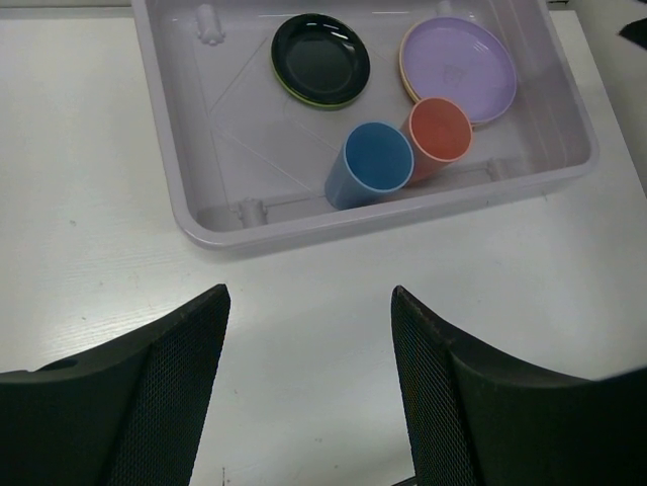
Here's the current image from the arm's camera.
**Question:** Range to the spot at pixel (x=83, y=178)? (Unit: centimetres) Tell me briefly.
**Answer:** Somewhere near 49.0 cm.

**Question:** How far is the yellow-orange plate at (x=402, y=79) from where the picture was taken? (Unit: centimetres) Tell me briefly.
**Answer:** 62.1 cm or so.

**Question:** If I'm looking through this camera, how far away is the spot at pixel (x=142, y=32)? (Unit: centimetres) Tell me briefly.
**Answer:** It's 43.1 cm away.

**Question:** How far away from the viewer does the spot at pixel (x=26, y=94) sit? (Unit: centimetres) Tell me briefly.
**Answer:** 49.3 cm.

